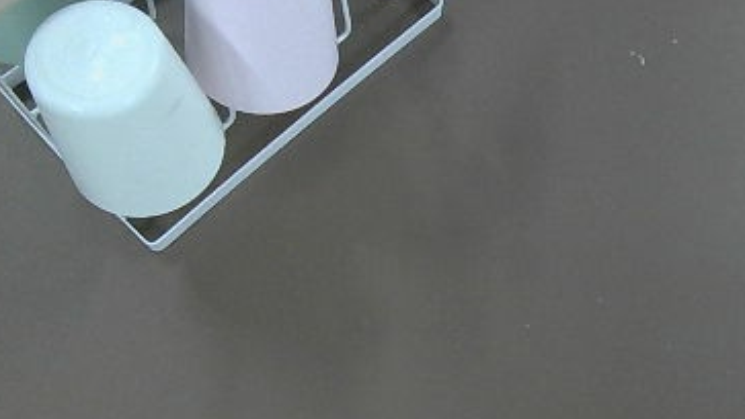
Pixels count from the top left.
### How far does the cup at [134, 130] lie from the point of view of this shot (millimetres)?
The cup at [134, 130] sits 408 mm from the camera.

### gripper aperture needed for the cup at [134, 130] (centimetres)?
The breadth of the cup at [134, 130] is about 6.5 cm.

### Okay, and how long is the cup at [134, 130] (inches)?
Judging from the image, the cup at [134, 130] is about 4.0 in long.

